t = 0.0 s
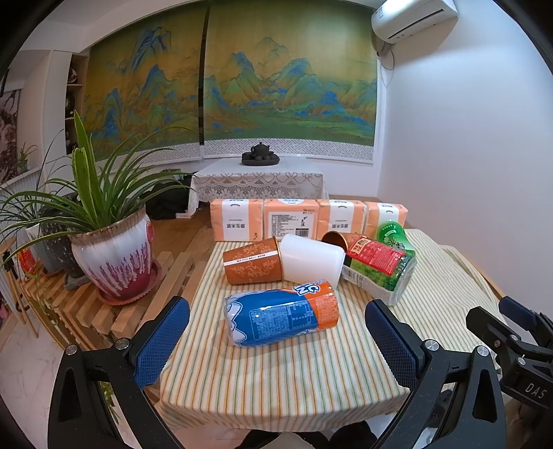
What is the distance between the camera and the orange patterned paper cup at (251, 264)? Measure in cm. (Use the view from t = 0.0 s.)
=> 31.2 centimeters
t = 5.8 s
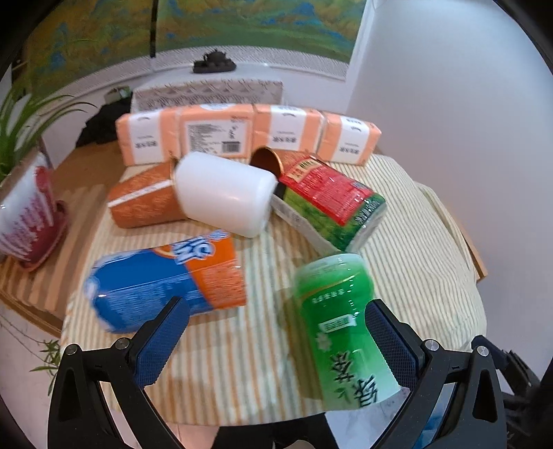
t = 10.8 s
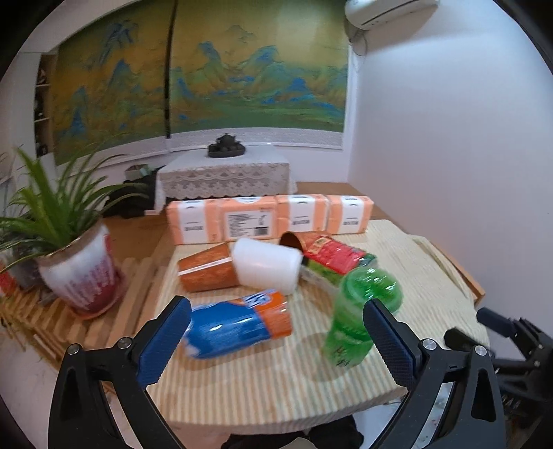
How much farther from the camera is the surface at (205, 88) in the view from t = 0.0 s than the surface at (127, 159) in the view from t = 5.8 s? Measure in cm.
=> 113.1 centimeters
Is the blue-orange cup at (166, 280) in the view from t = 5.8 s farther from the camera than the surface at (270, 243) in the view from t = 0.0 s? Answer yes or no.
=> no
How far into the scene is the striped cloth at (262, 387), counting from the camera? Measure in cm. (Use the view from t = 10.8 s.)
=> 19.9 centimeters
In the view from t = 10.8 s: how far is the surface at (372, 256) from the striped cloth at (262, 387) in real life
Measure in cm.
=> 22.5 centimeters
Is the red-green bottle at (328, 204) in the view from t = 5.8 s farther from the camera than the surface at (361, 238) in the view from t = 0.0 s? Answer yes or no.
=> no
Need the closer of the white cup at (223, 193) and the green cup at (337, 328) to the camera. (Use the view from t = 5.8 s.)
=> the green cup
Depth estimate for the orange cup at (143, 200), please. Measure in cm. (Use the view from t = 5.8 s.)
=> 18.4 centimeters
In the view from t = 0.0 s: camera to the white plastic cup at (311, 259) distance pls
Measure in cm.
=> 30.5 centimeters
